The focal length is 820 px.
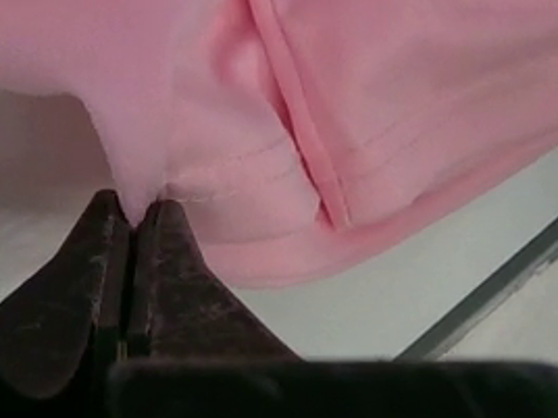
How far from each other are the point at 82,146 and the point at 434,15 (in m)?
0.090

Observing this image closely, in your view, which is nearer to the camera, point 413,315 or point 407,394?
point 407,394

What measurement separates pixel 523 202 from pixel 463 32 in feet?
0.427

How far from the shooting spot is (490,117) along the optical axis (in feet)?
0.699

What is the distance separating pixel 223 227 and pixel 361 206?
0.131 feet

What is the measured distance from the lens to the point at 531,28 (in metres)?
0.207

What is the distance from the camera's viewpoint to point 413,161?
0.207 metres

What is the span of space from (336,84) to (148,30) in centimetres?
5.0

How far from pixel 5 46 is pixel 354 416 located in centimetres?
13.6

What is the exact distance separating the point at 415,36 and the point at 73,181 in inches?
3.50

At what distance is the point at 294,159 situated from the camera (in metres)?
0.191

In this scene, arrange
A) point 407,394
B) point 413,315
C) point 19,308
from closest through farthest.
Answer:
point 407,394 → point 19,308 → point 413,315

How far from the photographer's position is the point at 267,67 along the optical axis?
0.193 metres

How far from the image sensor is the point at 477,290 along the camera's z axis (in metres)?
0.313

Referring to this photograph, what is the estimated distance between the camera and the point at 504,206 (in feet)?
1.018

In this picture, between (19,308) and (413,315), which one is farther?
(413,315)

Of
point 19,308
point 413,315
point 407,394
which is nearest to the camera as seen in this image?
point 407,394

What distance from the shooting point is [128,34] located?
16.5 centimetres

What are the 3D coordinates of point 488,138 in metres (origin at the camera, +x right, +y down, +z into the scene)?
(0.053, -0.018, 0.214)

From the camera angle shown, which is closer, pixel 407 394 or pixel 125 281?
pixel 407 394

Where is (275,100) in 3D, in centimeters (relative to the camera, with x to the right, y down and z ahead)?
(-0.1, -2.6, 19.4)

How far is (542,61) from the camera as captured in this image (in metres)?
0.210

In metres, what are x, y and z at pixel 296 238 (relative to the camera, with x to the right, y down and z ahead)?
(0.004, 0.007, 0.199)
